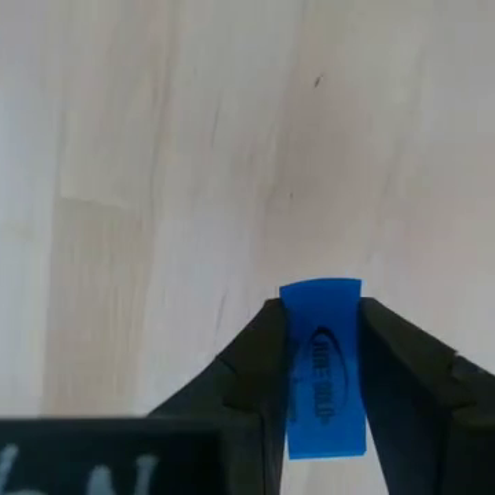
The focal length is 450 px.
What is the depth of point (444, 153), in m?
0.184
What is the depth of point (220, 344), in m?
0.213
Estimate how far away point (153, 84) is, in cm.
18.4
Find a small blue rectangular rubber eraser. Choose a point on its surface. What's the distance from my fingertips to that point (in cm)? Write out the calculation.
Where the fingertips would meet: pixel (319, 321), depth ≈ 10.9 cm
Small blue rectangular rubber eraser: pixel (326, 410), depth ≈ 9.9 cm
Forward = object depth - fingertip depth = 9.9 - 10.9 = -1.0 cm
Right of the fingertips ≈ 0.1 cm
Down from the fingertips ≈ 1.8 cm
Total distance = sqrt(forward^2 + right^2 + down^2) = sqrt((-1.0)^2 + 0.1^2 + 1.8^2) = 2.1 cm
